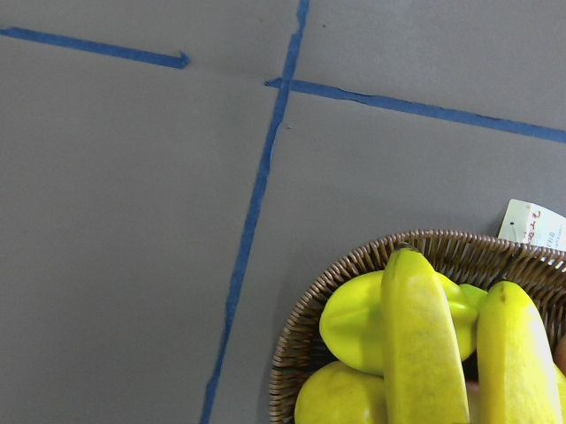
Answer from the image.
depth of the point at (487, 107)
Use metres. The point at (487, 107) sits about 0.338 m away.
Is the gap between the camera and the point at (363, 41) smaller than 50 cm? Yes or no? yes
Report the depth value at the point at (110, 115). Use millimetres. It's roughly 354 mm from the lens.
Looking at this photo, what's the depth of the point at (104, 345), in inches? Roughly 13.1 in from the viewpoint.
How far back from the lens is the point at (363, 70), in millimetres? It's roughly 347 mm from the lens.
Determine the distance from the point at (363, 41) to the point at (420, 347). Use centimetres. About 25.6 cm, straight-line.
